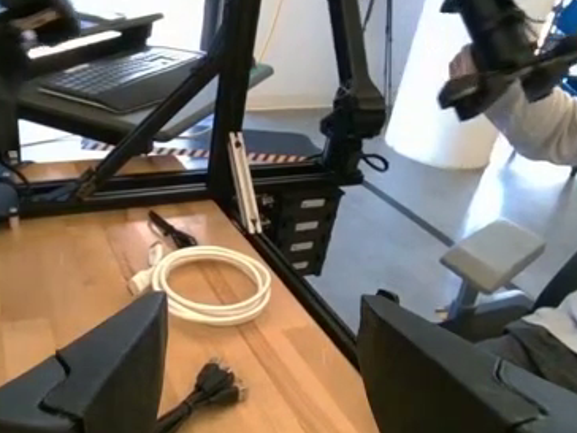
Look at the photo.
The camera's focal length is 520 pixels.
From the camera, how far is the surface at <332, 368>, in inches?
about 21.2 in

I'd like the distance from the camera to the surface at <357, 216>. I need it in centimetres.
about 275.0 cm

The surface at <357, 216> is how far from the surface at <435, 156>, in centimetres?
about 108.6 cm

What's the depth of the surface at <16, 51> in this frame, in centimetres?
about 35.7 cm

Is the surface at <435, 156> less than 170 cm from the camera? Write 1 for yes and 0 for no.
0

